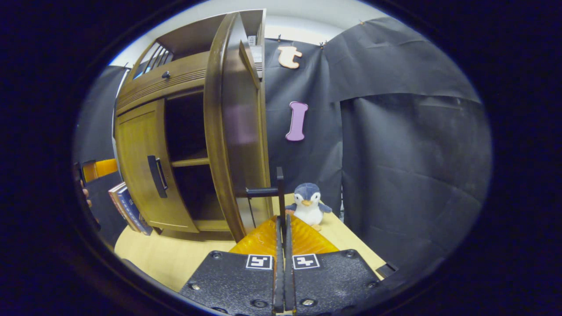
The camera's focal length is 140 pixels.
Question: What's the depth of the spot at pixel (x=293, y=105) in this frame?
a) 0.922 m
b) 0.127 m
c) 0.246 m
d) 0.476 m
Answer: a

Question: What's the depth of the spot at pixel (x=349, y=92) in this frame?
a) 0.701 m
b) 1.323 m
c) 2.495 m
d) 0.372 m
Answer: a

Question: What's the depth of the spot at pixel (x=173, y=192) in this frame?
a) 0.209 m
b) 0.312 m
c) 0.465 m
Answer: b

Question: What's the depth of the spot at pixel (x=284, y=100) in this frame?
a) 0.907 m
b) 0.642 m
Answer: a

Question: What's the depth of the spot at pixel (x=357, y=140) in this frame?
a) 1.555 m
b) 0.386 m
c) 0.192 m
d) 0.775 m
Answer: d

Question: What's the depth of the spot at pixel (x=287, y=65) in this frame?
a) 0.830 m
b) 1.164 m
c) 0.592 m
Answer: a

